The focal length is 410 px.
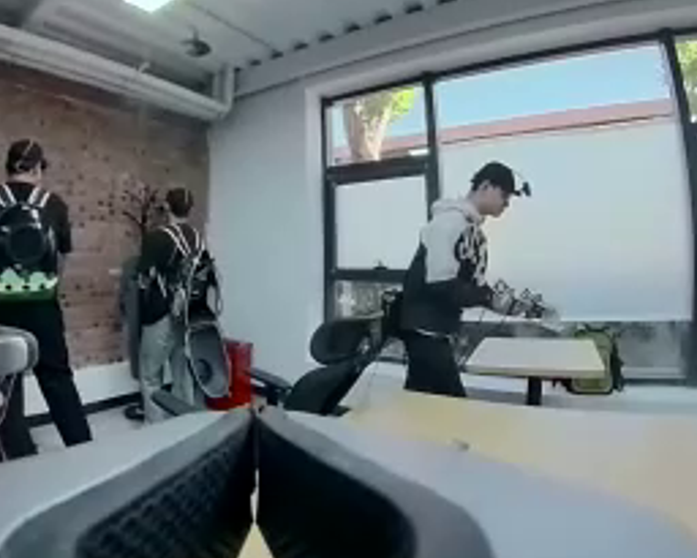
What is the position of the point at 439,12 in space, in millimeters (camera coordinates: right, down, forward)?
(703, -1793, 2501)

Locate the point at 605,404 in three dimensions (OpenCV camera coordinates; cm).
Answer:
(154.1, 77.1, 237.3)

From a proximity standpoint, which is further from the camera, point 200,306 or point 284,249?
point 284,249

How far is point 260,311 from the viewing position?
355.5cm

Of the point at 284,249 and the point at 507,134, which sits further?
the point at 284,249

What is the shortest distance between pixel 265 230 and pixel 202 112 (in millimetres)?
1207

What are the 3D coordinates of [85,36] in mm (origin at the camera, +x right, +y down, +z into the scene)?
(-1975, -1839, 2377)

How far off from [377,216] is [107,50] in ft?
8.71

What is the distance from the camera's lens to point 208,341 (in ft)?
8.47

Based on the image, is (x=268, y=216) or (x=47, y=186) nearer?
(x=47, y=186)

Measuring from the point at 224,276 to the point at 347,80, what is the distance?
6.718ft

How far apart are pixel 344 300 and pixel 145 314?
5.476ft

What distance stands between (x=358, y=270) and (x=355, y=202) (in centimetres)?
56.2

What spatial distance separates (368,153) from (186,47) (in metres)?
1.70

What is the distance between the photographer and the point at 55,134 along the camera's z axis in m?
2.31

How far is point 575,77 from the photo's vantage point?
8.467 ft

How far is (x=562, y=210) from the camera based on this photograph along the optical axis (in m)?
2.75

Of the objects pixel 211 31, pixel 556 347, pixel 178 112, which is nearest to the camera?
pixel 556 347

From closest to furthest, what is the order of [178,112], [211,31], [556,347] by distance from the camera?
1. [556,347]
2. [211,31]
3. [178,112]

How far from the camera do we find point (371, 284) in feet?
11.20

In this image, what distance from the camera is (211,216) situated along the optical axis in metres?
3.73

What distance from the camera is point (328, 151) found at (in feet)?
11.30

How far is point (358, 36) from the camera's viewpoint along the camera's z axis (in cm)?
279.0
